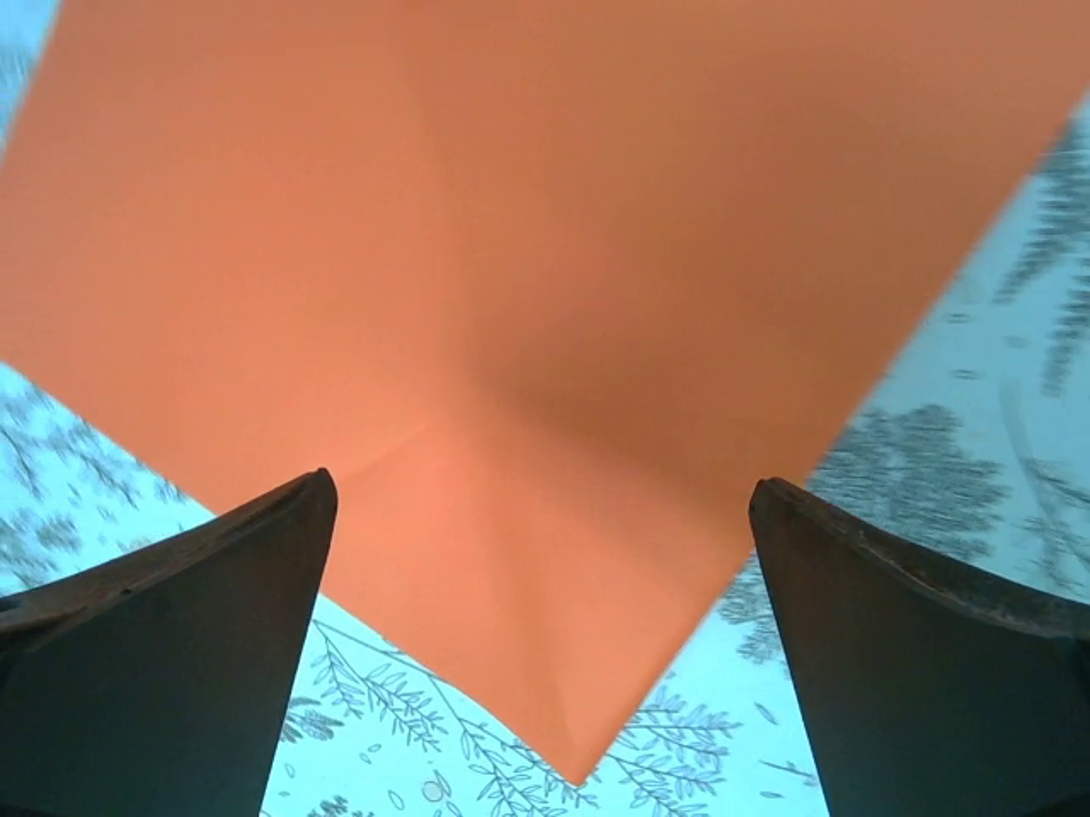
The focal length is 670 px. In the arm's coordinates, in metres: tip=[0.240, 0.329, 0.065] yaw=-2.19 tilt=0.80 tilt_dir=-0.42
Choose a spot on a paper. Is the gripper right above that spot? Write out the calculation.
Paper: pixel (513, 256)
Going straight down, the gripper lands at: (581, 452)
Offset right in the image ≈ -0.020 m
Offset up in the image ≈ 0.059 m
Image right, in the arm's axes = (cos(yaw), sin(yaw)) = (cos(-2.19), sin(-2.19)) = (-0.580, -0.814)
Image up, in the arm's axes = (-sin(yaw), cos(yaw)) = (0.814, -0.580)
Move = offset right * image right + offset up * image up = -0.020 * (-0.580, -0.814) + 0.059 * (0.814, -0.580) = (0.060, -0.018) m
Target = tip + move = (0.240, 0.329) + (0.060, -0.018) = (0.300, 0.311) m
Length of the move = sqrt(0.060^2 + (-0.018)^2) = 0.063 m
Lined up (within 0.02 m)? 0.063 >= 0.02, so no
